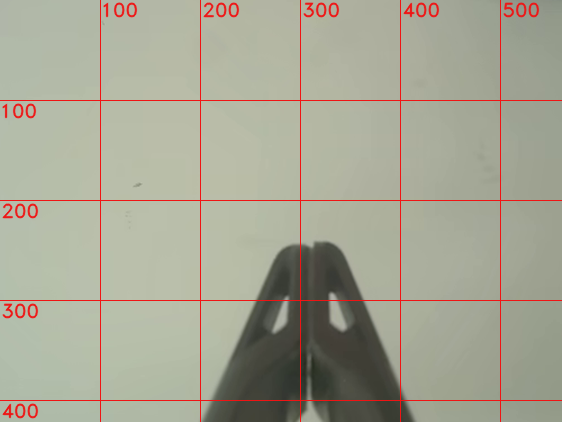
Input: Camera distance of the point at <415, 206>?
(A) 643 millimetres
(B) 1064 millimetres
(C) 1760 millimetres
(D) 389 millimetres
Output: (A)
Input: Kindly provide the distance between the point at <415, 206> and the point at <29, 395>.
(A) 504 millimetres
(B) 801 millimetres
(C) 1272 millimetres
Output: (A)
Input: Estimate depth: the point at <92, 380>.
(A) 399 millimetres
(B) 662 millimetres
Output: (B)
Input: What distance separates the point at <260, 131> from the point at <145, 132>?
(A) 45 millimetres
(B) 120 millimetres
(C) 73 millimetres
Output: (B)
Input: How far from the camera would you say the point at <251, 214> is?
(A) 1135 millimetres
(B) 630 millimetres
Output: (B)
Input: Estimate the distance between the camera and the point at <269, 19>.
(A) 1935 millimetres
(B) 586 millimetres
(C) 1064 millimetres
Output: (B)
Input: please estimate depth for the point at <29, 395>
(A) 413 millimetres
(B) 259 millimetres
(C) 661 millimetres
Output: (C)
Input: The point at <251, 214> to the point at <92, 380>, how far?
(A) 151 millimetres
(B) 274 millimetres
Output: (B)
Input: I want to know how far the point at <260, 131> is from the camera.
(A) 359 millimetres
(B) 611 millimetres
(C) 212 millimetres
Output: (B)
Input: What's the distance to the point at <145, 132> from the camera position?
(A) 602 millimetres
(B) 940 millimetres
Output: (A)
